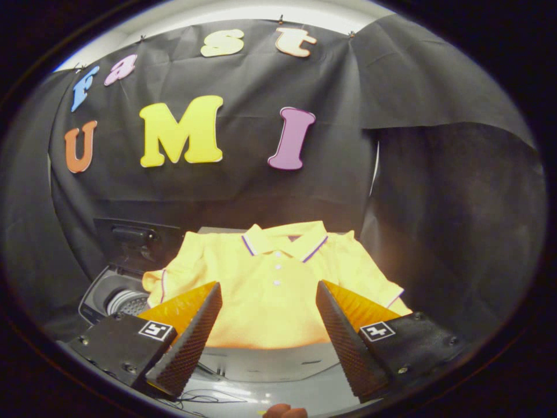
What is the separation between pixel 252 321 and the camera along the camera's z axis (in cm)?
20.0

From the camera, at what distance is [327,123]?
68.5cm

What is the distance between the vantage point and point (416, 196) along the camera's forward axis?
0.526 m

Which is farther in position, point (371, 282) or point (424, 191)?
point (424, 191)

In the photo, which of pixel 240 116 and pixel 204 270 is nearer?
pixel 204 270

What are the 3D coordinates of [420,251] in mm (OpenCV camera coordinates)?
(493, 162, 510)

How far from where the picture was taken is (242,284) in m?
0.269

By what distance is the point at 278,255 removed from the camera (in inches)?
13.70

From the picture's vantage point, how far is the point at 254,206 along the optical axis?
770mm

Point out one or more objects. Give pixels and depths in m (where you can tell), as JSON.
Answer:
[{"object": "yellow polo shirt", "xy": [273, 279], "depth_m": 0.281}, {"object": "pale tabletop", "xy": [267, 363]}, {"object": "washing machine", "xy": [119, 299]}, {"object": "dark lid", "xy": [134, 244], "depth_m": 0.441}]

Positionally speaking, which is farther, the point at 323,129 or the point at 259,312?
the point at 323,129

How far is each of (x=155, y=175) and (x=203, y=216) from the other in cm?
29.3

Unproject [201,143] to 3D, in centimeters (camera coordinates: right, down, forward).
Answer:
(-29.1, -29.2, 64.7)

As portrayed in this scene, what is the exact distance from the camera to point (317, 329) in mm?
186

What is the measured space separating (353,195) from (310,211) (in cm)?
20.8

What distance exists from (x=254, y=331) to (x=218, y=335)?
0.047 meters

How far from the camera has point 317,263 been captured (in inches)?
12.84

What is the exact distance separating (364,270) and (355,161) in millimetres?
586
